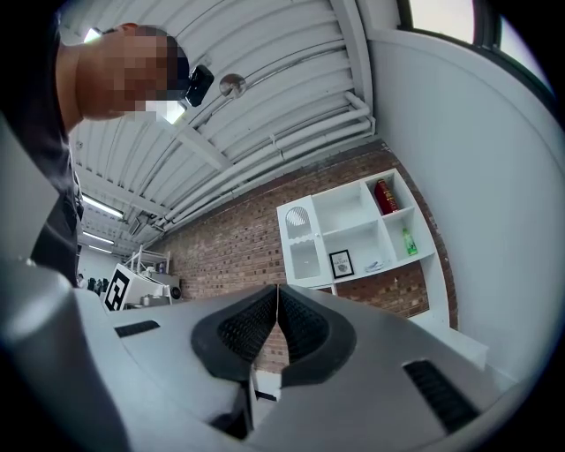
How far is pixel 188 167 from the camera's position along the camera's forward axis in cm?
166.5

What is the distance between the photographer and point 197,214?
7.335 ft

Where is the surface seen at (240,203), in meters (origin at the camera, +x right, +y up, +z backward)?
(-0.566, 0.266, -1.832)

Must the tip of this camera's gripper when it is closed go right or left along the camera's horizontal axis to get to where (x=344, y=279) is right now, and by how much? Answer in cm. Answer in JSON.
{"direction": "right", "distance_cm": 44.2}

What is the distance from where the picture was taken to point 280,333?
1096 mm

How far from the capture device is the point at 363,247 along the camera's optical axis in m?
0.950

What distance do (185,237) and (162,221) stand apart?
576 mm

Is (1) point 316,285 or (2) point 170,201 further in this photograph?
(2) point 170,201

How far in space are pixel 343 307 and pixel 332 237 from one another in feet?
3.177

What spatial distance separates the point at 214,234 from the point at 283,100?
195.1 centimetres

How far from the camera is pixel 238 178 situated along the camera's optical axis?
1.572 m

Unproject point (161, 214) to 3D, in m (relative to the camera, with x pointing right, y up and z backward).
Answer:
(-2.502, 0.154, -2.264)

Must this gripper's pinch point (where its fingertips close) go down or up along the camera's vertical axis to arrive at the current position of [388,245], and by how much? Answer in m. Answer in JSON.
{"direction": "down", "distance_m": 0.095}

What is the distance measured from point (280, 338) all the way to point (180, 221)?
245.9 cm

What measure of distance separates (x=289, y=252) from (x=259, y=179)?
106.2 centimetres

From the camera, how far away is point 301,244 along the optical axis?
935 mm

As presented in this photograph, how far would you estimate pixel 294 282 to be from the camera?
0.861 metres

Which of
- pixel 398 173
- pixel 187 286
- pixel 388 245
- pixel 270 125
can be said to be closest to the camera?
pixel 388 245

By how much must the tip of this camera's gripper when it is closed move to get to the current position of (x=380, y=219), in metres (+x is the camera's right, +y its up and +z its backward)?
(0.660, 0.072, -0.649)

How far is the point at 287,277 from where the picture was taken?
2.927 ft

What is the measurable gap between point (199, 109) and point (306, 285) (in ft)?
6.264

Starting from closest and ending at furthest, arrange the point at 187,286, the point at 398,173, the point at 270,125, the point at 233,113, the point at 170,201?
the point at 398,173 → the point at 233,113 → the point at 270,125 → the point at 187,286 → the point at 170,201

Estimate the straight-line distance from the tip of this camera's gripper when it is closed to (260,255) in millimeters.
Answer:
1357

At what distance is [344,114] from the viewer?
954 millimetres

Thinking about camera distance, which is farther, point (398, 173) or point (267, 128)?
point (267, 128)

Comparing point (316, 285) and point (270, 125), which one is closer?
point (316, 285)

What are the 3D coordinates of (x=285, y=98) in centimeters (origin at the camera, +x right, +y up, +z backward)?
(5.3, 129.7, -109.4)
